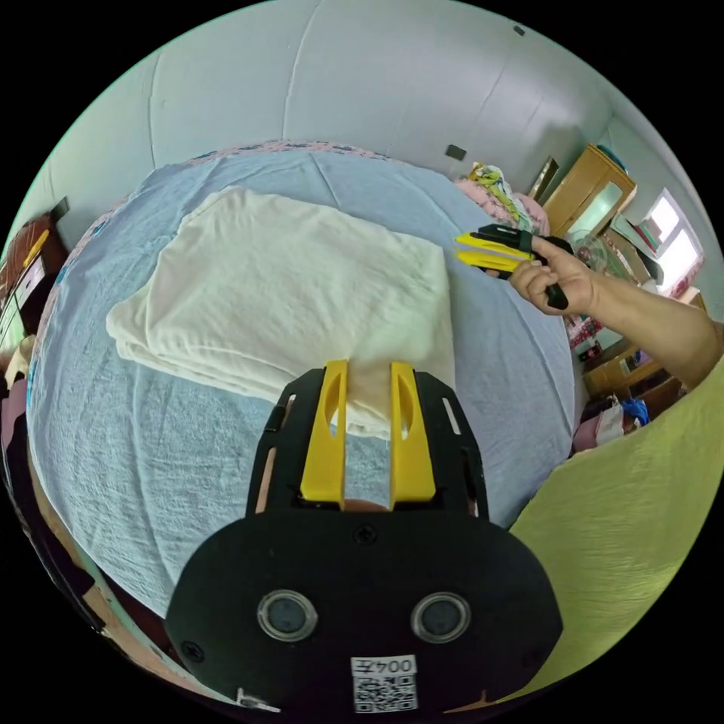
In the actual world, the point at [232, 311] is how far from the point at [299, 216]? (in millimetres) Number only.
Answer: 233
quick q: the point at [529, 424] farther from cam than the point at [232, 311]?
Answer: yes
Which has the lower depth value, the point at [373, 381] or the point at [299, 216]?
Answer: point at [373, 381]
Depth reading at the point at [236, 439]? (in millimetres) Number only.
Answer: 178
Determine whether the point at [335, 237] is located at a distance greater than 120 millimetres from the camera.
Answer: yes
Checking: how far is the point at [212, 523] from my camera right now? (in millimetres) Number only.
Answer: 138
